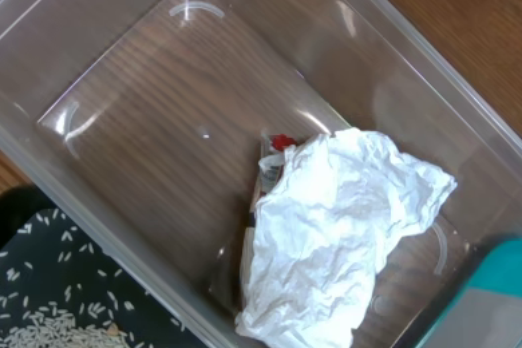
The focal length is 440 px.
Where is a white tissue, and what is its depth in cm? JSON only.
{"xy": [356, 197], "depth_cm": 27.5}
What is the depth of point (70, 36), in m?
0.252
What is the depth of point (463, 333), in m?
0.273
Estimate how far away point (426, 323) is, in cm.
31.1
